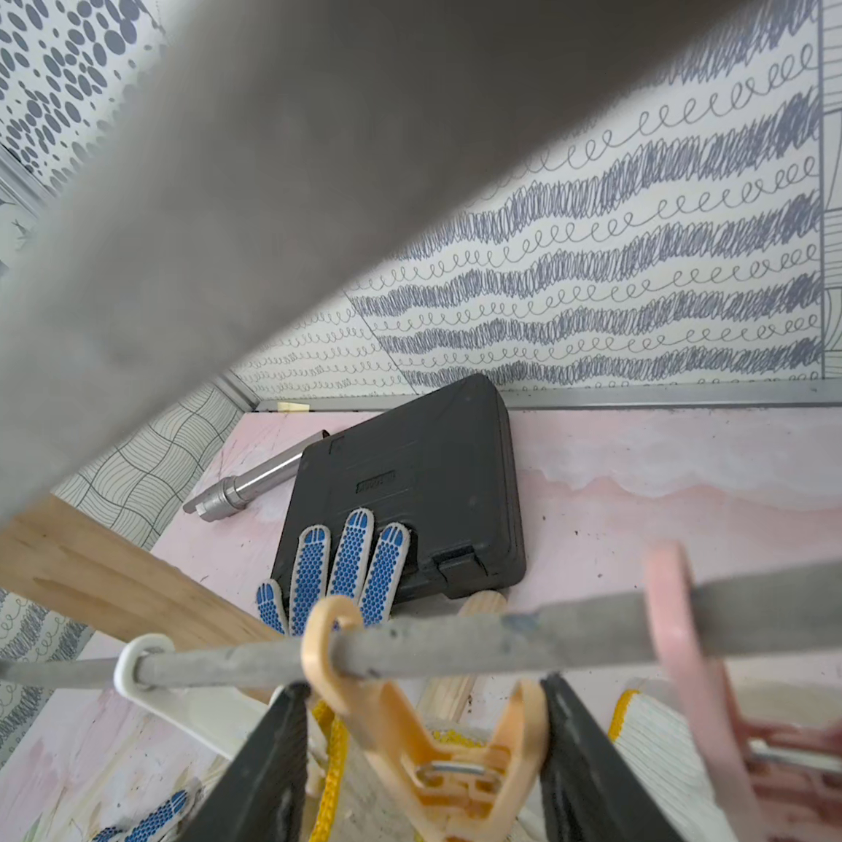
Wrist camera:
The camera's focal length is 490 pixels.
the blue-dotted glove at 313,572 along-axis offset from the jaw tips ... 25.5 cm.
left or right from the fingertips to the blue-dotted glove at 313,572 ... Left.
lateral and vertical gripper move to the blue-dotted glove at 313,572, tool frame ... 8.9 cm to the left, 19.8 cm down.
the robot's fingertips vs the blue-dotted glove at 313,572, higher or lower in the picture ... Lower.
